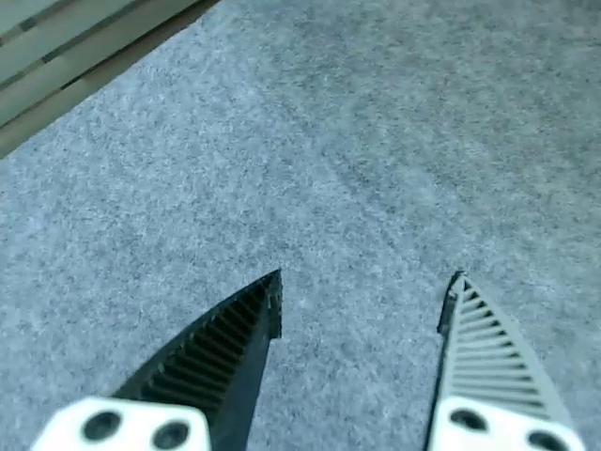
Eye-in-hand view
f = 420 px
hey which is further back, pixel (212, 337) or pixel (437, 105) pixel (437, 105)
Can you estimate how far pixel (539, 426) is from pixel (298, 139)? 160 mm
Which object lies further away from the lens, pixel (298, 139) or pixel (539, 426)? pixel (298, 139)
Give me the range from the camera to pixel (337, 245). 187 mm
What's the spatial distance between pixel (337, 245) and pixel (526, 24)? 150 mm
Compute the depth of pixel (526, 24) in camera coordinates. 215 mm
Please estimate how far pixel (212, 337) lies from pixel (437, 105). 159 mm
